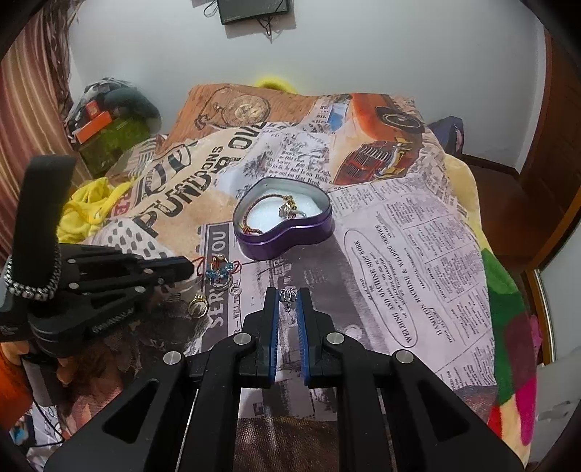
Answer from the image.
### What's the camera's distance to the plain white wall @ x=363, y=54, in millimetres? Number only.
888

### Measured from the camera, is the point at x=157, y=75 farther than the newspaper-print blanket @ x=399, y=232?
Yes.

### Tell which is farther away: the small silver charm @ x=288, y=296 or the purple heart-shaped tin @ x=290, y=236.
purple heart-shaped tin

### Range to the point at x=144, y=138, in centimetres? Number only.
138.1

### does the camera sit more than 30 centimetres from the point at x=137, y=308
No.

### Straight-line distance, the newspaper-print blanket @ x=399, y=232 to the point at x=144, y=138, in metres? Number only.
1.859

